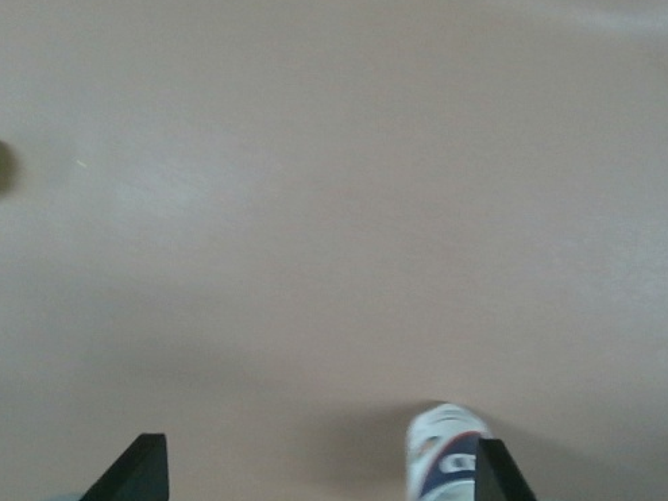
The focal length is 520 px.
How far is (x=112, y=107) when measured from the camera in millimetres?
559

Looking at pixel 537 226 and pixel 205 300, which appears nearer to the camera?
pixel 537 226

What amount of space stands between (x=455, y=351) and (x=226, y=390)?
232 mm

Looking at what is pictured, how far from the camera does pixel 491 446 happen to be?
137mm

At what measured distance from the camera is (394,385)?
0.50 m

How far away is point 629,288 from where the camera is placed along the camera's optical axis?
47.4cm

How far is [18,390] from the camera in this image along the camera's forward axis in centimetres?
56.0

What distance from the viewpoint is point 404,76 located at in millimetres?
515

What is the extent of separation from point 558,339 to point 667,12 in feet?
1.06

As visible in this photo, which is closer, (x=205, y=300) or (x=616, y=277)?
(x=616, y=277)

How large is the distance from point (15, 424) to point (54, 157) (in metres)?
0.29

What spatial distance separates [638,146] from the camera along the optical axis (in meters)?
0.48

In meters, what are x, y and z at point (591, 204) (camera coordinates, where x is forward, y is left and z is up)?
(0.483, -0.243, 0.043)

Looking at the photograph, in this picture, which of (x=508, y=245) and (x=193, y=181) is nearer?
(x=508, y=245)

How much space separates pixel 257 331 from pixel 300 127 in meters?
0.21

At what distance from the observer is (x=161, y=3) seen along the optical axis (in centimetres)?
55.6

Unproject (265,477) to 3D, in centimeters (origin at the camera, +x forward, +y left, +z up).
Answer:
(51.5, 6.8, -22.6)

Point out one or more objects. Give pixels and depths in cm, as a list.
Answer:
- can (448, 496): 30.1 cm
